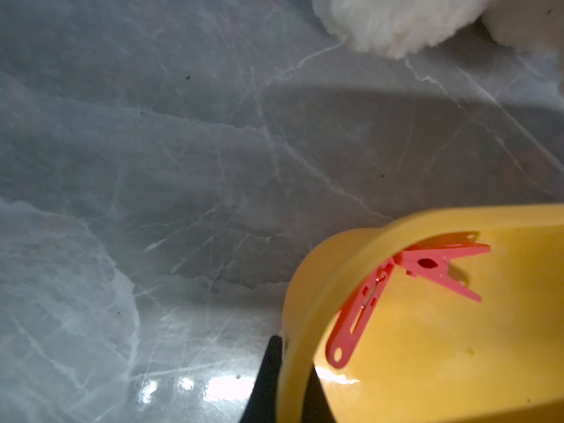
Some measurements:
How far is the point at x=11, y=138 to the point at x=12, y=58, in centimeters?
3.7 centimeters.

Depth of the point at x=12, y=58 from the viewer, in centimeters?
12.1 centimeters.

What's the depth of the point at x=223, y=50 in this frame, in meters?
0.131 meters.

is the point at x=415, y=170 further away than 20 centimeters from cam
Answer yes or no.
No.

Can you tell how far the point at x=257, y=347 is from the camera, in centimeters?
13.0 centimeters.

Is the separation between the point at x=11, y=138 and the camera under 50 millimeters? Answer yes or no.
No.

